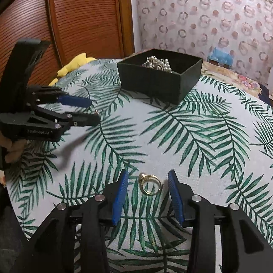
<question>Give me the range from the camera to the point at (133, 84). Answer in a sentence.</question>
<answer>The point at (133, 84) is at a depth of 230 mm.</answer>
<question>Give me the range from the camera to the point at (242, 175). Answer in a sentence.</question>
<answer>The point at (242, 175) is at a depth of 113 mm.</answer>
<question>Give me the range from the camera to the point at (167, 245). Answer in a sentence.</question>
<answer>The point at (167, 245) is at a depth of 86 mm.</answer>
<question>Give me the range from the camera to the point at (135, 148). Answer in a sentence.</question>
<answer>The point at (135, 148) is at a depth of 161 mm.</answer>
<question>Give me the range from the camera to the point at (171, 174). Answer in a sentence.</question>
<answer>The point at (171, 174) is at a depth of 115 mm.</answer>
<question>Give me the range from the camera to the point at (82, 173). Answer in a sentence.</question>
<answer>The point at (82, 173) is at a depth of 147 mm.</answer>
